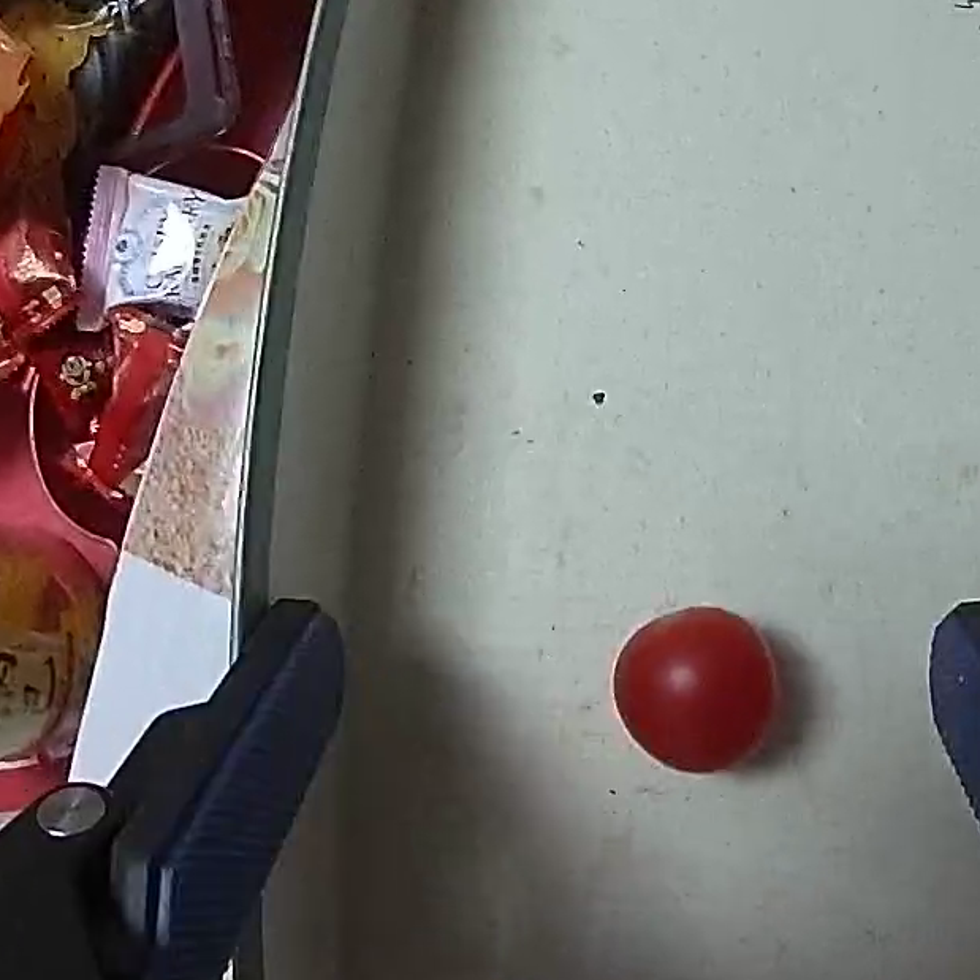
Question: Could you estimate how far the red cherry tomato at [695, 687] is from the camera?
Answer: Depth: 11.4 cm.

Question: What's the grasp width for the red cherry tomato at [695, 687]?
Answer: I'd put it at 2.1 cm.

